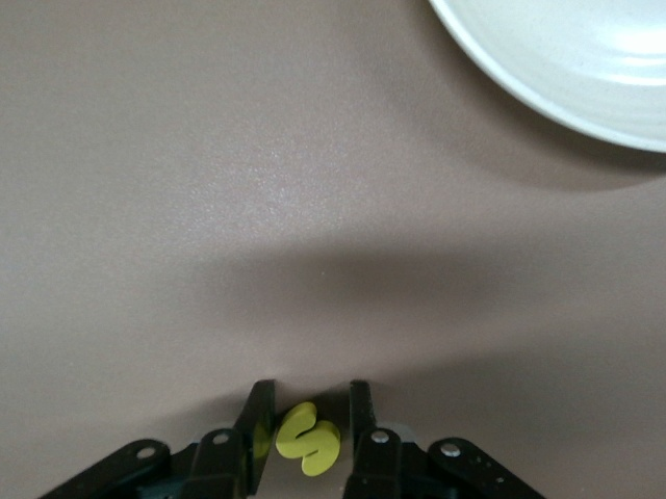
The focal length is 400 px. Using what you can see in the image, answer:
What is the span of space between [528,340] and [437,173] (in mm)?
74

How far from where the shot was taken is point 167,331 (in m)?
0.158

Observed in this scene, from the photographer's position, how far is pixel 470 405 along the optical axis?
0.521ft

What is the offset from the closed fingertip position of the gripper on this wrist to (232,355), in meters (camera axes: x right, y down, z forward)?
(-0.030, -0.023, -0.006)

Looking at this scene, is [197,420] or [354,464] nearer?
[354,464]

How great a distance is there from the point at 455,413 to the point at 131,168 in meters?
0.158

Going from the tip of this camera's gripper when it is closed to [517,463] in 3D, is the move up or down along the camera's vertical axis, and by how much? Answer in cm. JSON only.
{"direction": "down", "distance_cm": 2.1}

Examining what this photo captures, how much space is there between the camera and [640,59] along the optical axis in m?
0.146

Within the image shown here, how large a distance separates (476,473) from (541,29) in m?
0.150

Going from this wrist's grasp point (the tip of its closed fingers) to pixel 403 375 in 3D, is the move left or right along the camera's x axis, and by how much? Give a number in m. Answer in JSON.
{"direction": "right", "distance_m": 0.037}

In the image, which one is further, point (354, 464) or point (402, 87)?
point (402, 87)

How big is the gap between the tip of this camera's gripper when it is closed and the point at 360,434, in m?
0.047

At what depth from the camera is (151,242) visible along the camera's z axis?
15.6 centimetres

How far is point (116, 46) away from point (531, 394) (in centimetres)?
21.0

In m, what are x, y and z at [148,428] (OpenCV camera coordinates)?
(-0.075, 0.070, 0.160)

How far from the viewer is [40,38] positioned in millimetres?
152

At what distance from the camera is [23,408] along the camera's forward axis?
0.160 m

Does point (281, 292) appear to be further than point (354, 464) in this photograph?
Yes

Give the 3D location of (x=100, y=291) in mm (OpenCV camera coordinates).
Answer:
(-93, 15, 157)

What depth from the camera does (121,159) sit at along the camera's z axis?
0.155 metres

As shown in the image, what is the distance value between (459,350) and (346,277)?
0.053 m

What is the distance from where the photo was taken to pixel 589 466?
16.0cm

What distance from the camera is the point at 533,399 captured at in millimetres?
158

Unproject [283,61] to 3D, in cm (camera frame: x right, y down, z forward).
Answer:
(-2.0, -7.3, 15.2)

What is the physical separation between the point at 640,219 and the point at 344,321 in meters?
0.121
